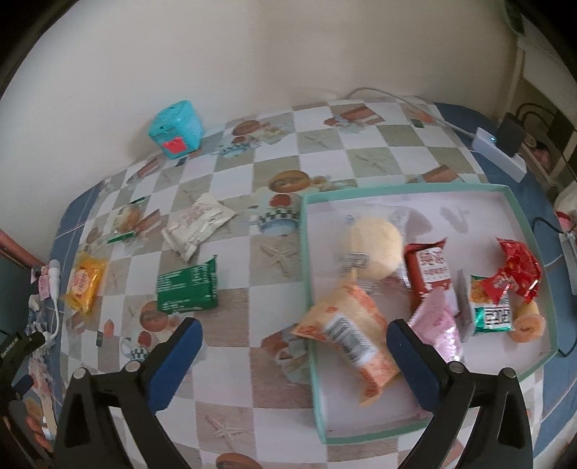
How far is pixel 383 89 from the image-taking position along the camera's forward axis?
0.32m

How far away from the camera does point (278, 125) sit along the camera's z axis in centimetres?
33.4

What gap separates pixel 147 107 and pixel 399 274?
511 millimetres

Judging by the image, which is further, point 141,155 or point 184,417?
point 141,155

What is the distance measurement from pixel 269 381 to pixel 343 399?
0.224 feet

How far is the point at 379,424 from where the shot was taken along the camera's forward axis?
0.464 feet

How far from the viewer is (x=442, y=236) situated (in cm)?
20.3

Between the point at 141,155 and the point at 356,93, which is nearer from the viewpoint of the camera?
the point at 356,93

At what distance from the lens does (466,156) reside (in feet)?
0.80

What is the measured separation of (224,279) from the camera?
0.755 ft

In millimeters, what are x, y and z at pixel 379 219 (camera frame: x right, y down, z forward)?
(78, -30, 184)

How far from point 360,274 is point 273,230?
0.379 ft

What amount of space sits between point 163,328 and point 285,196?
0.712ft

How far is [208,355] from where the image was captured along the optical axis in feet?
0.65

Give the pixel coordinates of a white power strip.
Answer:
[500, 156]

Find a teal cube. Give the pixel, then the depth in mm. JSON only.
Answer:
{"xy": [176, 129], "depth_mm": 292}

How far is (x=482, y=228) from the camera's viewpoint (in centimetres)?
19.6

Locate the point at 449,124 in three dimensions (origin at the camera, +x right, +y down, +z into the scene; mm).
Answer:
(278, -230, 269)

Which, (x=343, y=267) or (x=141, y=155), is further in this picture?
(x=141, y=155)
